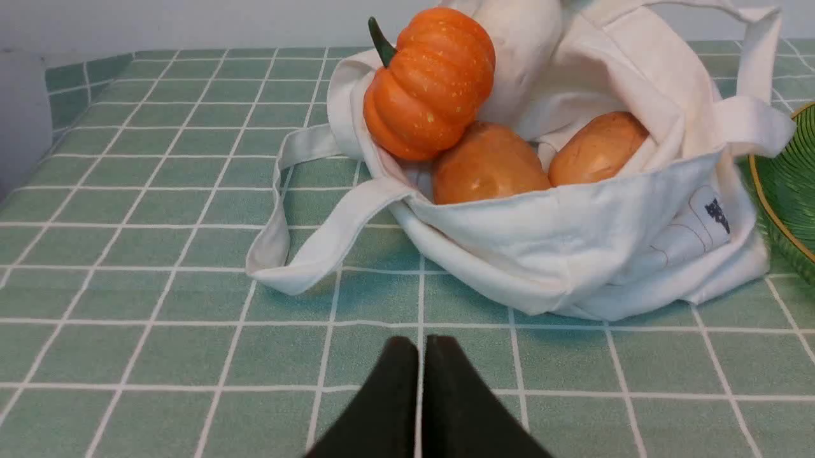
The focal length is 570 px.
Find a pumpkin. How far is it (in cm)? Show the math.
Pixel: (428, 91)
Opposite edges: (372, 80), (491, 88)
Apparent size = √((491 − 372)² + (88 − 80)²) = 119 px
Actual size ≈ 6.4 cm
Distance from the camera = focal length × actual size ÷ apparent size = 570 × 6.4 ÷ 119 = 30.7 cm
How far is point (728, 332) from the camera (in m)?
0.294
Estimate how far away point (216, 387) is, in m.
0.269
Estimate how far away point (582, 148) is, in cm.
30.8
